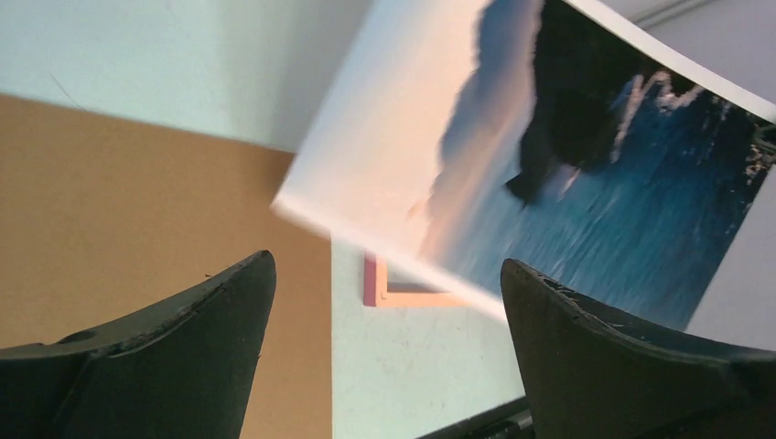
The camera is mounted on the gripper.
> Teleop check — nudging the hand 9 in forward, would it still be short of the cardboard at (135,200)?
No
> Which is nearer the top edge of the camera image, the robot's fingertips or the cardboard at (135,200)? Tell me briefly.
The cardboard at (135,200) is nearer the top of the camera image than the robot's fingertips.
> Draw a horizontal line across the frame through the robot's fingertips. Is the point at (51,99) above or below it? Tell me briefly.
The point at (51,99) appears above the robot's fingertips in the frame.
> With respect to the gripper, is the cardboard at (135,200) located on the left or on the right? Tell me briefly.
To line up with the cardboard at (135,200), the gripper must shift left.
